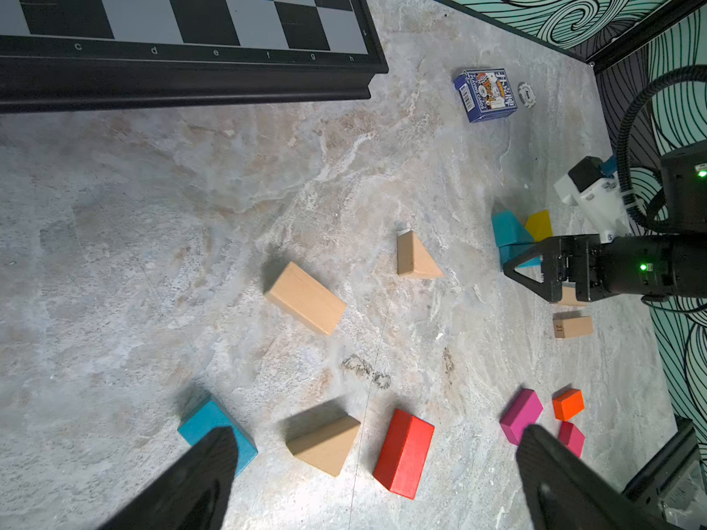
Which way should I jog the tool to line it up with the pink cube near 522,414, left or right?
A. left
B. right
B
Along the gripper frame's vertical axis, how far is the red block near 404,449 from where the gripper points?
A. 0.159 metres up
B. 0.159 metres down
B
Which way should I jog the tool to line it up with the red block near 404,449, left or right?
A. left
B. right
B
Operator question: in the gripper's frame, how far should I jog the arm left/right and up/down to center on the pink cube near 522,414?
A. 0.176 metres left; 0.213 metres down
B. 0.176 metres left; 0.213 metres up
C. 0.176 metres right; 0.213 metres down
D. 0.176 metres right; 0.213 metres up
C
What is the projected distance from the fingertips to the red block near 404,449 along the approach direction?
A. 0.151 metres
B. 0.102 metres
B
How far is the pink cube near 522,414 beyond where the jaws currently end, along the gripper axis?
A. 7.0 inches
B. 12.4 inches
A
